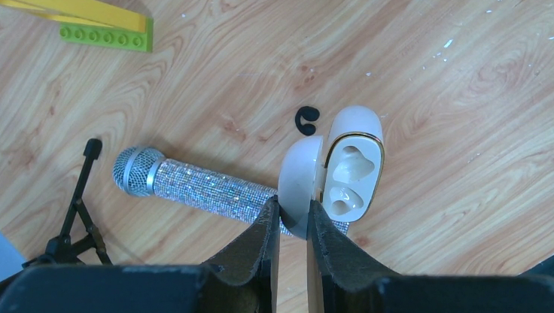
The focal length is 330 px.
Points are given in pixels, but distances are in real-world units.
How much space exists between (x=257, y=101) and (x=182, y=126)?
0.275 ft

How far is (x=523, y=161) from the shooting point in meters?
0.270

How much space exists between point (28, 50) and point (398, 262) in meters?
0.448

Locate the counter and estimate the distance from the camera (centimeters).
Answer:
[462,96], 27.4 centimeters

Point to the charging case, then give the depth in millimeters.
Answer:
(354,165), 130 millimeters

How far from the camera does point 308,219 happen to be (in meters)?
0.134

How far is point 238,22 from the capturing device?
0.309 meters

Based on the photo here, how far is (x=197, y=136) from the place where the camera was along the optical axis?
33.9 cm

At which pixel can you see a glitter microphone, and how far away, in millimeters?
(192, 183), 305 millimeters

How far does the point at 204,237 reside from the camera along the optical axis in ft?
1.176

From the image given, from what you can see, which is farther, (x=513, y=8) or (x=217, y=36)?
(x=217, y=36)

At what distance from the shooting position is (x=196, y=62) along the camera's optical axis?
326 mm

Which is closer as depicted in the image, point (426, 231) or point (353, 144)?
point (353, 144)

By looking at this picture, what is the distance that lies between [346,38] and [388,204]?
15.8 centimetres

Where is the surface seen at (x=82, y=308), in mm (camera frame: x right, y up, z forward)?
(-19, -15, 32)

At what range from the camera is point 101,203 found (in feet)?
1.252

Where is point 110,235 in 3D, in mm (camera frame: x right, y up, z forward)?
(-194, -92, 387)

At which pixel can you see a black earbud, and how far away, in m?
(306, 118), 0.303 m

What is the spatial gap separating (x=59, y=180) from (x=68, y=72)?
0.125 m

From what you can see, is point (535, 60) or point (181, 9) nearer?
point (535, 60)

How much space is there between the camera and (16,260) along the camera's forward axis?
42.9 centimetres
